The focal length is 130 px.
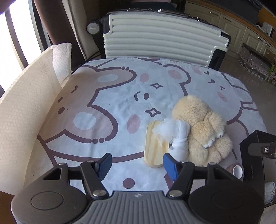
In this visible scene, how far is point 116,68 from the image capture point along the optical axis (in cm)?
40.4

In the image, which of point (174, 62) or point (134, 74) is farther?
point (174, 62)

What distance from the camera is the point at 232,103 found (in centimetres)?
33.6

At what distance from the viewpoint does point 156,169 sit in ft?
0.752

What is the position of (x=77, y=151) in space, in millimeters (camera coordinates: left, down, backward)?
(127, 55, -248)

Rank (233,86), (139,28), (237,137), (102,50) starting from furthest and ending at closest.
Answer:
(102,50)
(233,86)
(139,28)
(237,137)

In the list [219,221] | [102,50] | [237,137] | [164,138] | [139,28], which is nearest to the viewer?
[219,221]

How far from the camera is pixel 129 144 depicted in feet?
0.843

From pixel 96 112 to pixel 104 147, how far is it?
0.096 meters

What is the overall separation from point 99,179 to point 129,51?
1.528ft

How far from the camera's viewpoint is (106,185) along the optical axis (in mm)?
213

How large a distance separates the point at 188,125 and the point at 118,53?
0.381m

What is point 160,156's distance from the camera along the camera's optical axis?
8.71 inches

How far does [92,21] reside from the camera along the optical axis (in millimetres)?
315

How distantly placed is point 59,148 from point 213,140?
12.51 inches

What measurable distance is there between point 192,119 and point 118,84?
0.776 feet

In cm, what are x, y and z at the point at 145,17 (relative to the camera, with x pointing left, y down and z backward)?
(-2.5, -35.1, -30.4)

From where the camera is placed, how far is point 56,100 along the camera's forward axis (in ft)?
1.125

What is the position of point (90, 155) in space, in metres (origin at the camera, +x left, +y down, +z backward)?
(0.094, 0.061, -0.243)

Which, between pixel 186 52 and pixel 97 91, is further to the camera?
pixel 186 52

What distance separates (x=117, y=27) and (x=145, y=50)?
0.136 m

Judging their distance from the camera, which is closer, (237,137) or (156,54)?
(237,137)

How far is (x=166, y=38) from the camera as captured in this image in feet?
1.196
